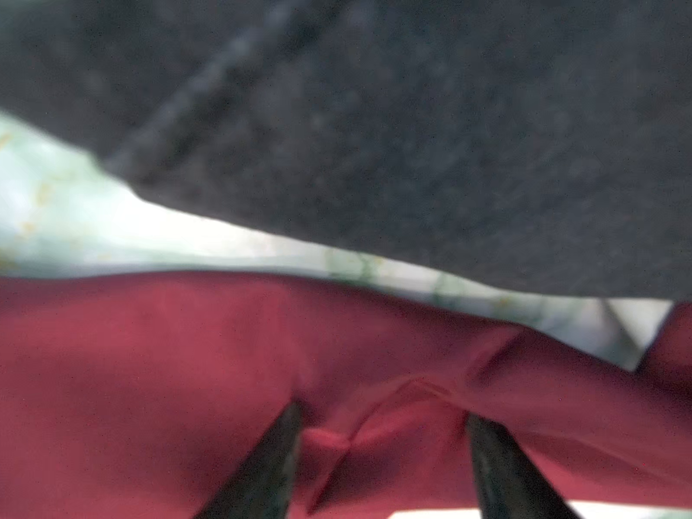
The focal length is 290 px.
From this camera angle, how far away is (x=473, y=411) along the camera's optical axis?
7.7 centimetres

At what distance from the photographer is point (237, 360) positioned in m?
0.088

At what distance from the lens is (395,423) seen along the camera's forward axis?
0.090m

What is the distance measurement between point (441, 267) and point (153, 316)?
0.254ft

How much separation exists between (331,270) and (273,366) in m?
0.031

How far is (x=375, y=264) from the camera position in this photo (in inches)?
3.12

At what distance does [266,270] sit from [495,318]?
0.068m

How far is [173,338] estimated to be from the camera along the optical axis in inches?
3.38

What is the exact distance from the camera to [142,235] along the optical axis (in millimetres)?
87

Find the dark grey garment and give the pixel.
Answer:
[439, 113]

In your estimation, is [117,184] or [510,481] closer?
[510,481]

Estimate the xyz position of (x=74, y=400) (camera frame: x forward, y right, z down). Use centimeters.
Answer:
(8.8, -7.3, 3.6)

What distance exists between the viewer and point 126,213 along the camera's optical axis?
0.085 meters

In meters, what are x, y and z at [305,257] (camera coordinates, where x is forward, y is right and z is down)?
(0.085, -0.011, -0.001)

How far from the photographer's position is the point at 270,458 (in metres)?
0.072

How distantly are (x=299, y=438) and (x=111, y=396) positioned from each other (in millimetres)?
54

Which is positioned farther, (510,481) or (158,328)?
(158,328)

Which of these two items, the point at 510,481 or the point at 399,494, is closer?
the point at 510,481
